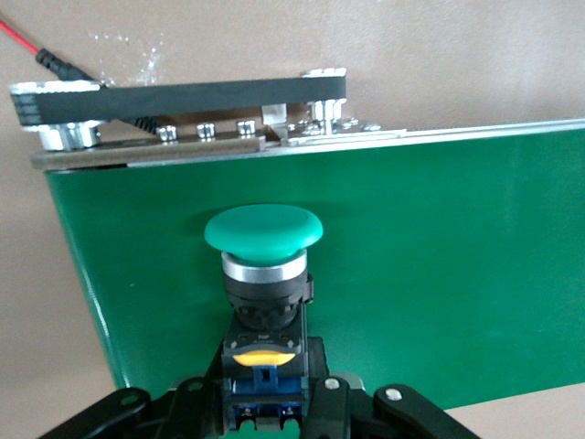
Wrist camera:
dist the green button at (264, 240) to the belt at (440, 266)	9 centimeters
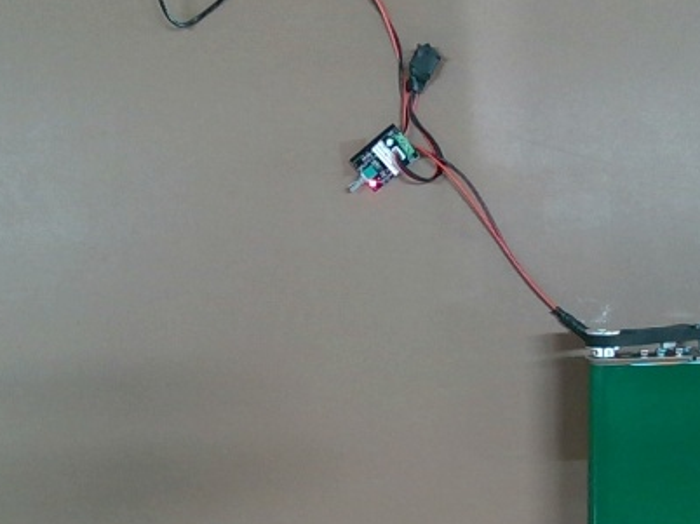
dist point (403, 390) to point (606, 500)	20 centimeters
